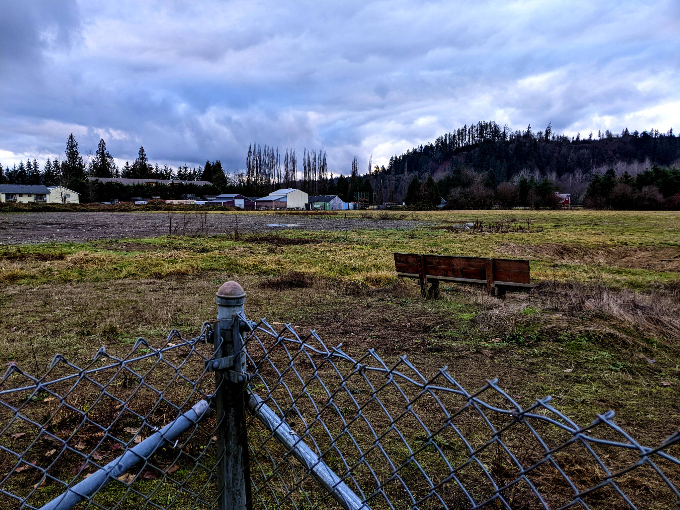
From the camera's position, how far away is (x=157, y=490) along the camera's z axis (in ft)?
9.20

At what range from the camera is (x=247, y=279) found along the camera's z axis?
10.7 meters

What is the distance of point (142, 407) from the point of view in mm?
3779

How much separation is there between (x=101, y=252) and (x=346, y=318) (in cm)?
1155

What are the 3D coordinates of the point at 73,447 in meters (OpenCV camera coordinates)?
(-2.11, 1.52, 3.20)

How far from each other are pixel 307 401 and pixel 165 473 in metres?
2.06

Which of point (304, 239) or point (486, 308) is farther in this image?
point (304, 239)

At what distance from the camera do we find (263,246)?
17.8 meters

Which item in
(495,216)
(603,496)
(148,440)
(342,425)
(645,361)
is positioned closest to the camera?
(148,440)

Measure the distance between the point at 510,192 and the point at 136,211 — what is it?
61.4 m

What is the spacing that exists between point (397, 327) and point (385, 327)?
20cm

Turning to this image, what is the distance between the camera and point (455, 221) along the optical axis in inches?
1441

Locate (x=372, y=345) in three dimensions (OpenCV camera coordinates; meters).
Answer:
(0.45, 1.26, 5.65)

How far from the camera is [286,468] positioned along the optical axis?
9.98ft

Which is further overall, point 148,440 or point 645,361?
point 645,361

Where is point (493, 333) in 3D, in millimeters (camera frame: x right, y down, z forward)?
(2291, 1169, 6016)

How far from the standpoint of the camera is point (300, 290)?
9.45 meters

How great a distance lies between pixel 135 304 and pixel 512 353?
6787 mm

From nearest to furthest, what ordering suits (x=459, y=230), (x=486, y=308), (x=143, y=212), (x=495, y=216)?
(x=486, y=308)
(x=459, y=230)
(x=495, y=216)
(x=143, y=212)

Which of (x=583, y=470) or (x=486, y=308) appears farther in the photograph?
(x=486, y=308)

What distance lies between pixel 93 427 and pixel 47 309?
4.92m

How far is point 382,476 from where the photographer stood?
9.86 ft

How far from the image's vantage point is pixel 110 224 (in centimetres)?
3231
